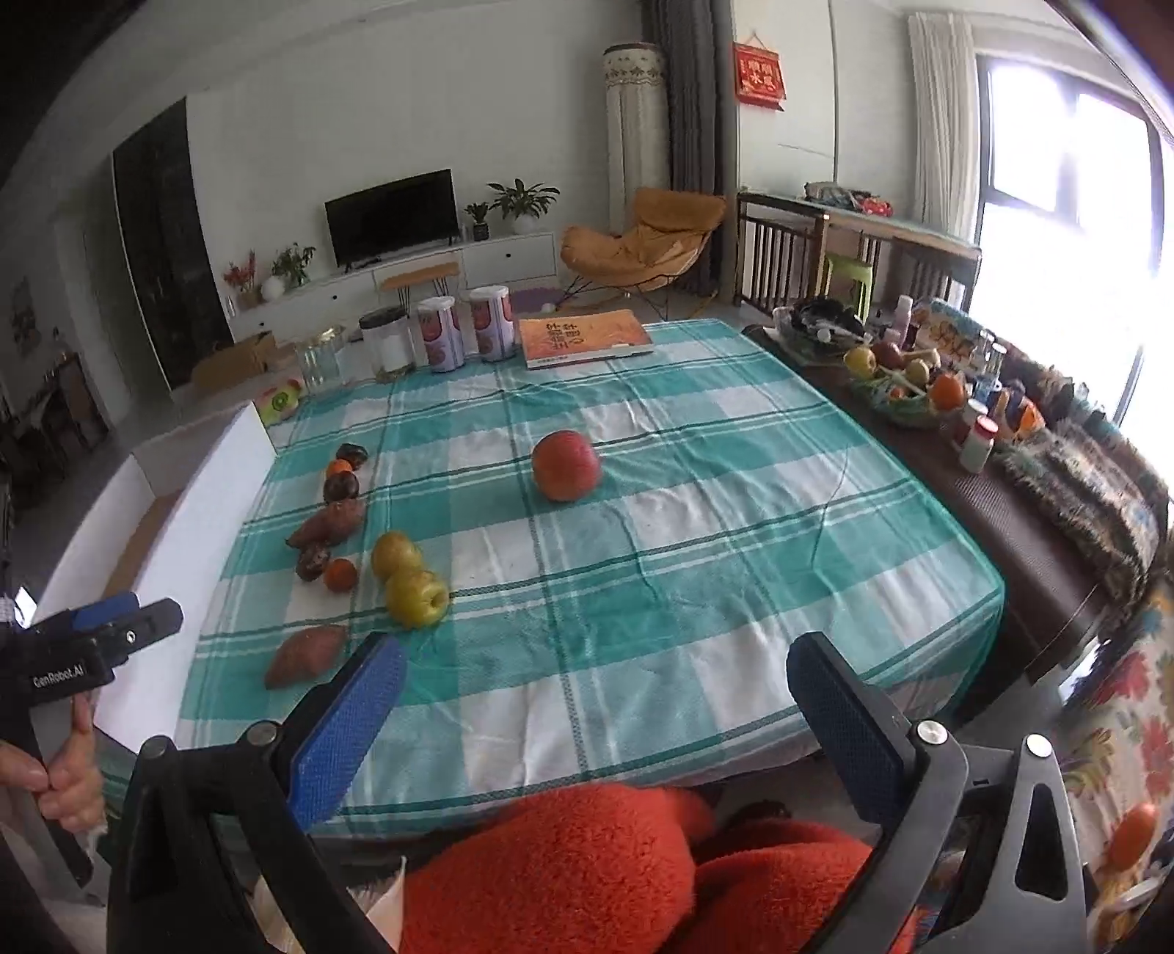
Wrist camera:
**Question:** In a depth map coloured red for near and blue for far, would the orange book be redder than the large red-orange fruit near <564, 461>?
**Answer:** No.

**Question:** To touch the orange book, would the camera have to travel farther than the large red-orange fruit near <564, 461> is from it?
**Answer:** Yes.

